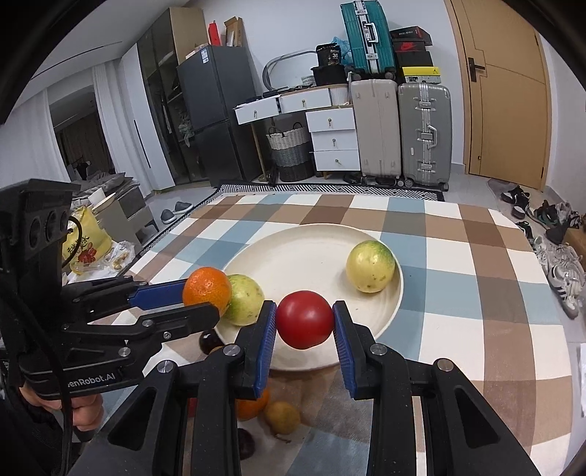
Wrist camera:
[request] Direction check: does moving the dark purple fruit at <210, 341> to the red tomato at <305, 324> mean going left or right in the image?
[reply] right
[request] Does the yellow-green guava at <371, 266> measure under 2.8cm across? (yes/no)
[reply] no
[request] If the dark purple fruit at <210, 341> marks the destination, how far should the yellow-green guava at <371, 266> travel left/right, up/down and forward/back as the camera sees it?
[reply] left: 15.8cm / down: 7.6cm / back: 0.9cm
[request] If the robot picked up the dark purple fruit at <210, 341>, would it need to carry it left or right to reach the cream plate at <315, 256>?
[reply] right
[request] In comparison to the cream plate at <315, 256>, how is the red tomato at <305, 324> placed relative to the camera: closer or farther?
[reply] closer
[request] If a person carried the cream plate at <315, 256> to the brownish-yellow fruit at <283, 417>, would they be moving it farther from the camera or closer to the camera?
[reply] closer
